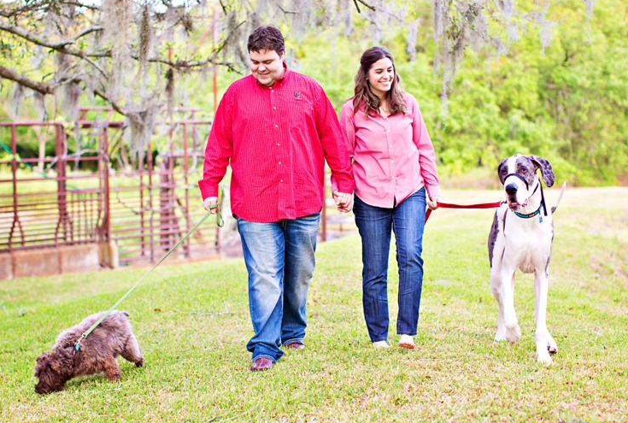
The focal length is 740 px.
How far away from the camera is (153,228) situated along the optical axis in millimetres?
13214

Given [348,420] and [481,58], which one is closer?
[348,420]

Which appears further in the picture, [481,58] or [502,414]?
[481,58]

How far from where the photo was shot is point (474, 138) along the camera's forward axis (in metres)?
21.1

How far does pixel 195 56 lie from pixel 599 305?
5338mm

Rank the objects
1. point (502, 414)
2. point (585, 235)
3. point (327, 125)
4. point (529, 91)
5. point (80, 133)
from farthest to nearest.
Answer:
point (529, 91), point (80, 133), point (585, 235), point (327, 125), point (502, 414)

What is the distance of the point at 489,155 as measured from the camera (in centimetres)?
2070

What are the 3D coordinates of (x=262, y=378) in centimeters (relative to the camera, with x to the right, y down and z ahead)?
(-29, 95, 424)

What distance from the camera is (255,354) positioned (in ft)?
14.6

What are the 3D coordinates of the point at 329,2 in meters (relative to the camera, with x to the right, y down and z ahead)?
(0.18, -2.38, 8.46)

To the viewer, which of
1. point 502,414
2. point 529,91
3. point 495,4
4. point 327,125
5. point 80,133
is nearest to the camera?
point 502,414

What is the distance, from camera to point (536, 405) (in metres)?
3.65

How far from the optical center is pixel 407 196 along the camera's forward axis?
4456mm

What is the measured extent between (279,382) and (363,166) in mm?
1370

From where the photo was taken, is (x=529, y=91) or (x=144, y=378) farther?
(x=529, y=91)

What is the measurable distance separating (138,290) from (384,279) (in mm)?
3973

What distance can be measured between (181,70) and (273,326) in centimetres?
459

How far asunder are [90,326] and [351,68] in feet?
58.8

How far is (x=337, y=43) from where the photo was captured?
74.2 ft

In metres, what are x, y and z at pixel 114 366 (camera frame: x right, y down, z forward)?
(-1.18, 0.91, 4.39)

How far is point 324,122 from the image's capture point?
4.40 metres

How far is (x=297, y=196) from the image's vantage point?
4.37m

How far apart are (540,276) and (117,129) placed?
36.6 ft
